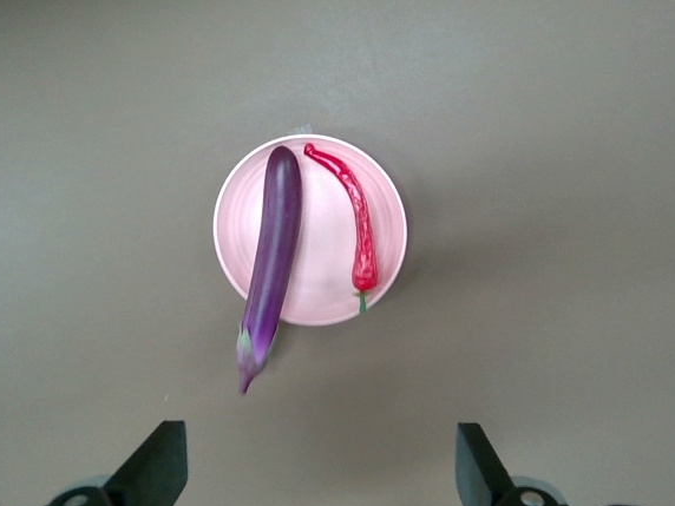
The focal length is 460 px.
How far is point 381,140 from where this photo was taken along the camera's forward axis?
18.21 inches

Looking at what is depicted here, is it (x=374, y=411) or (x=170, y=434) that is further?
(x=374, y=411)

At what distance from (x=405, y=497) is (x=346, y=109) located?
1.529 ft

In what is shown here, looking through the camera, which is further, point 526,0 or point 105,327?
point 105,327

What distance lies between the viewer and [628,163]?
44.7 centimetres

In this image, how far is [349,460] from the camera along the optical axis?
21.81 inches

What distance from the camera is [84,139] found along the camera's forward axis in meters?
0.48

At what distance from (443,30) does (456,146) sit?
0.11 metres

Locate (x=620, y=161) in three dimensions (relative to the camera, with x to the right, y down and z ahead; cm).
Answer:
(28.3, -9.2, 44.8)

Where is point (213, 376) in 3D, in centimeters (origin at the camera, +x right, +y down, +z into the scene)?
(-14.7, 14.6, 54.0)

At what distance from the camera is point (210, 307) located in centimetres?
52.0

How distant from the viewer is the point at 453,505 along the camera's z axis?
0.56 meters

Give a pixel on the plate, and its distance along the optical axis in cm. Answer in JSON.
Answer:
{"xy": [326, 243], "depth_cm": 48.7}

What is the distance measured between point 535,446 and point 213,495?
406 mm

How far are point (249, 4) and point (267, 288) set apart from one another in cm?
27.6

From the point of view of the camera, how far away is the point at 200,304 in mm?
520

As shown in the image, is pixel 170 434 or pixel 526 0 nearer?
pixel 170 434

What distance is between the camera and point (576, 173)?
45.4 cm
